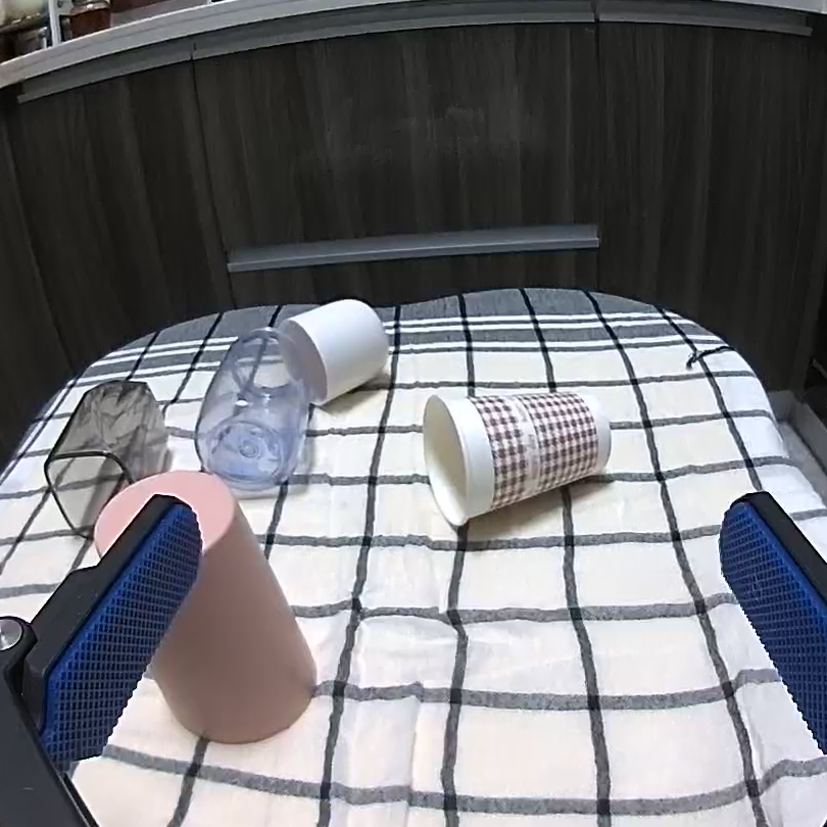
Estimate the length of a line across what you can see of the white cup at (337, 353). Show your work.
True size ≈ 6.6 cm
Edge pixels: (315, 308), (355, 389)
Size in the image = √((355 - 315)² + (389 - 308)²) = 90 px
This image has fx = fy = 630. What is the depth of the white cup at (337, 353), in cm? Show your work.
Distance = focal length · true size / size in the image = 630 · 6.6 / 90 = 46.2 cm
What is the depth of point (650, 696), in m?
0.230
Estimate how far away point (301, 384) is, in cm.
41.2
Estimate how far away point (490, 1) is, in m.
0.796
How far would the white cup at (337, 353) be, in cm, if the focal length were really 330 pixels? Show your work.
Distance = focal length · true size / size in the image = 330 · 6.6 / 90 = 24.2 cm
